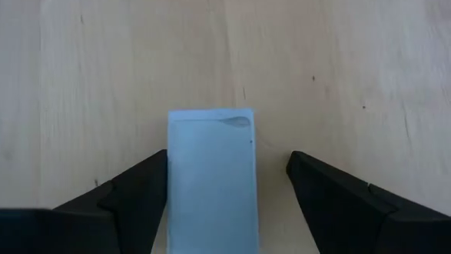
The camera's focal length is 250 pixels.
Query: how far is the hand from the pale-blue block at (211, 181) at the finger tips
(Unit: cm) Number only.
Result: 2.0
